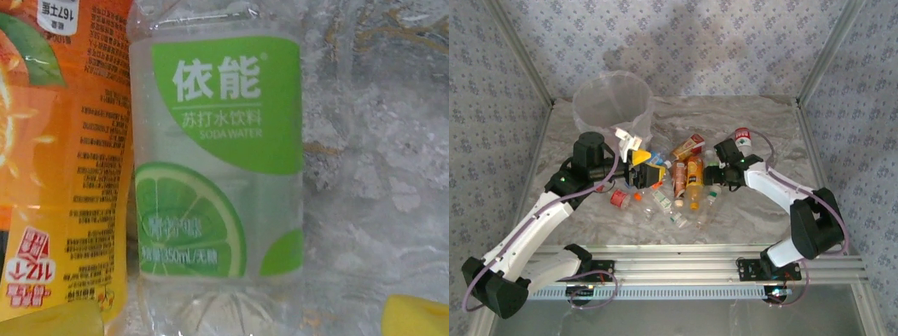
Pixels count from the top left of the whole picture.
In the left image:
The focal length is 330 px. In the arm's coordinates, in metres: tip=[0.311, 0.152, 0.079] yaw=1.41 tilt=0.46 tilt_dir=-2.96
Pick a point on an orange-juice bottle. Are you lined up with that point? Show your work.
Orange-juice bottle: at (45, 145)
Spot straight below the gripper: (247, 301)
Gap right in the picture: about -0.063 m
Gap up in the picture: about 0.050 m
Picture right, in the arm's axes = (cos(yaw), sin(yaw)) = (cos(1.41), sin(1.41)) = (0.160, 0.987)
Picture up, in the arm's axes = (-sin(yaw), cos(yaw)) = (-0.987, 0.160)
Move = gap right * picture right + gap up * picture up = -0.063 * (0.160, 0.987) + 0.050 * (-0.987, 0.160) = (-0.059, -0.054) m
Target = tip + move = (0.311, 0.152) + (-0.059, -0.054) = (0.252, 0.098) m
Length of the move = sqrt((-0.059)^2 + (-0.054)^2) = 0.080 m
Lined up (within 0.02 m)? 0.080 >= 0.02, so no
